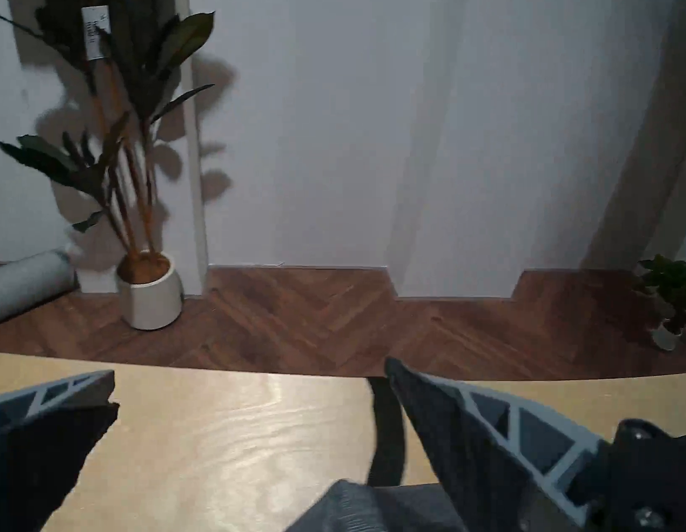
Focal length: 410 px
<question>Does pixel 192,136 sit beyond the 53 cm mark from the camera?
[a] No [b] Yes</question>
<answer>b</answer>
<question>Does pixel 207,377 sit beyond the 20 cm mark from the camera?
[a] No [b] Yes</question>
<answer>b</answer>
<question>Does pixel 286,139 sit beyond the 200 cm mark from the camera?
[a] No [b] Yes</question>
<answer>a</answer>
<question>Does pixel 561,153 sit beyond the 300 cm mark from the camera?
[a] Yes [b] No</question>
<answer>b</answer>
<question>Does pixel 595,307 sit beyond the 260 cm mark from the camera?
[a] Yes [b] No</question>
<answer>b</answer>
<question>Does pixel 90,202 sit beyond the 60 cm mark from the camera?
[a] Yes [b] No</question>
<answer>a</answer>
